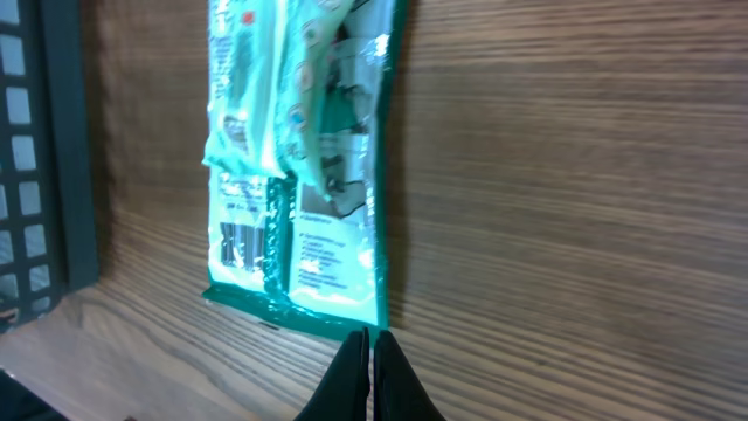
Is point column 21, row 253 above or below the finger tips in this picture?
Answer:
Above
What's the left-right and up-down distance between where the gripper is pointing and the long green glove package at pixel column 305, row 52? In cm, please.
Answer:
Left by 3.0 centimetres and up by 6.5 centimetres
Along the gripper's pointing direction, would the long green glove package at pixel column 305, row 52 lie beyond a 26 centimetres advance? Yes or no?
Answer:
No
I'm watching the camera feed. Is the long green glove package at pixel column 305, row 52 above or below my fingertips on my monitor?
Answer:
Above
